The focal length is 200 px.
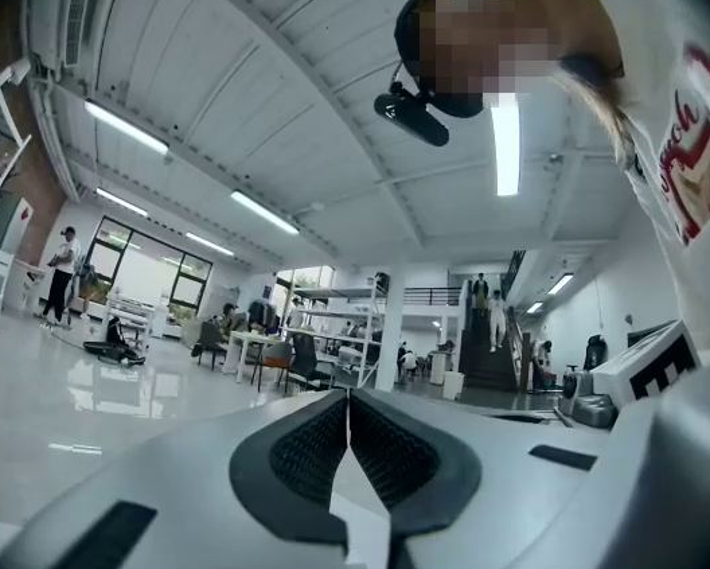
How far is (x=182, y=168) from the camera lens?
2262 mm

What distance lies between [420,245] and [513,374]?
4053mm

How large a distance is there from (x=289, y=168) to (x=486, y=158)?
2278 mm

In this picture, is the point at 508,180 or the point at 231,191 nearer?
the point at 508,180

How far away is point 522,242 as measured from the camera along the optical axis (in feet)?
8.61

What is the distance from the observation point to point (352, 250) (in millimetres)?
4265

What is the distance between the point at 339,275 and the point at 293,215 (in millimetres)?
2425

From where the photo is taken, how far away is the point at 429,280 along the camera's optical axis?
7182mm

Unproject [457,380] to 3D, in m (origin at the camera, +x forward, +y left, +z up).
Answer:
(2.797, -1.598, -1.470)

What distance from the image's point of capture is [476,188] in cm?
217.1

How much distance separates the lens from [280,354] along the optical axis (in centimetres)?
272.1

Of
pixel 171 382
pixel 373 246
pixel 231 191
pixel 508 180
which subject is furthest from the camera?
pixel 373 246

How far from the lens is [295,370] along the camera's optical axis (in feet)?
8.53

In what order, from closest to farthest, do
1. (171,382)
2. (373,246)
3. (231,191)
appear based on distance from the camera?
(171,382) → (231,191) → (373,246)

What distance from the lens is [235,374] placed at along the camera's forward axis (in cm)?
302.4

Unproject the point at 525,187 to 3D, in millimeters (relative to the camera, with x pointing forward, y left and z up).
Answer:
(1920, -2047, 1167)

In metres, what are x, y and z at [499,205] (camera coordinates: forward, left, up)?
(2.322, -1.938, 1.065)

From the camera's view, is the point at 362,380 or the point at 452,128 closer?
the point at 452,128

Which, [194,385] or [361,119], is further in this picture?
[194,385]

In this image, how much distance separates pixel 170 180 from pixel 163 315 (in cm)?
313.2

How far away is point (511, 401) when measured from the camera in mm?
2556

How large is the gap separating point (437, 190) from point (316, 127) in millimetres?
1597

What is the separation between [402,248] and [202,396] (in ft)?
12.35
